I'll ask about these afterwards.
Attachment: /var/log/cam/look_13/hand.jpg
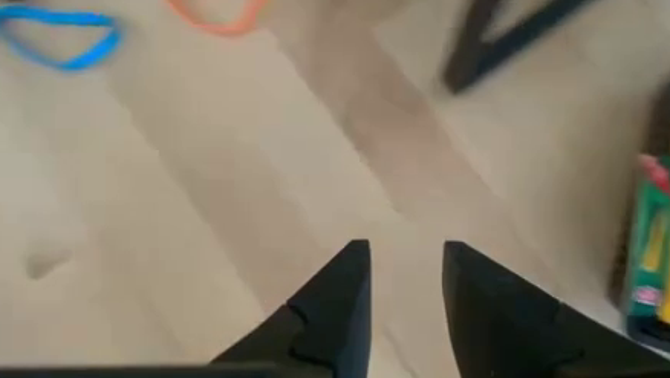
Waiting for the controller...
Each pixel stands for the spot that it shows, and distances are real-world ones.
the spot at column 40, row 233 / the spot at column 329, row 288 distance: 0.264 m
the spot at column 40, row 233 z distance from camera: 0.288 m
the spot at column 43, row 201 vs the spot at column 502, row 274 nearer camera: the spot at column 502, row 274
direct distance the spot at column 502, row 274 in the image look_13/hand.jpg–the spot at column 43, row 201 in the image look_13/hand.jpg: 0.281 m
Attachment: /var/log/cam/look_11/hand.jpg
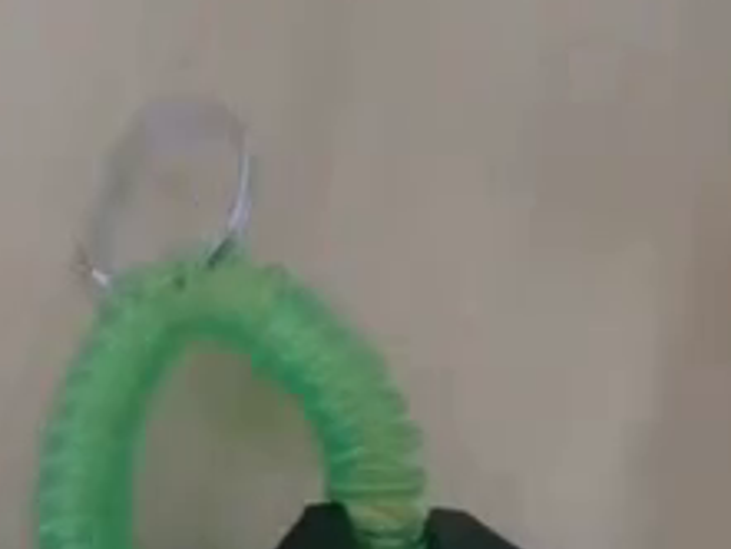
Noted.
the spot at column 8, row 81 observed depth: 0.138 m
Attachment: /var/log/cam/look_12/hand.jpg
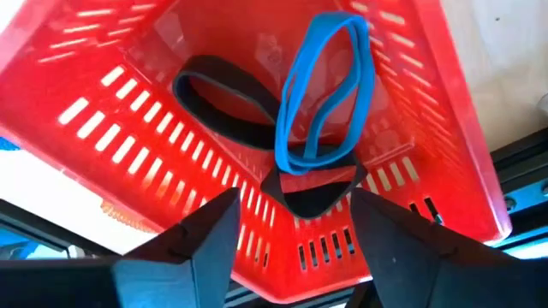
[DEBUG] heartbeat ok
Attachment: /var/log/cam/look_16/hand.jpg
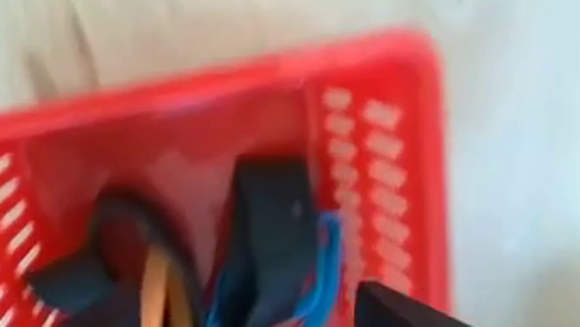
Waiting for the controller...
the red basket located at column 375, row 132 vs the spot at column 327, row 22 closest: the red basket located at column 375, row 132
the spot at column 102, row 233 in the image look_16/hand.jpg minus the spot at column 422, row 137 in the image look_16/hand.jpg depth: 0.040 m
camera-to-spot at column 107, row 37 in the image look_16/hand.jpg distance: 0.149 m
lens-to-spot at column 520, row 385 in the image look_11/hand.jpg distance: 0.131 m
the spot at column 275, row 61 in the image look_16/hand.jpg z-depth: 0.105 m
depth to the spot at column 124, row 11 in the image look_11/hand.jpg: 0.145 m
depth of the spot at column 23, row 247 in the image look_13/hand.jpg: 0.288 m
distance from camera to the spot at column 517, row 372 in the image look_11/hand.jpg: 0.132 m
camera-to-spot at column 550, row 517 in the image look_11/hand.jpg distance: 0.125 m
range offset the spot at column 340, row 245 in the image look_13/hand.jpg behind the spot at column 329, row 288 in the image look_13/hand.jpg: 0.196 m
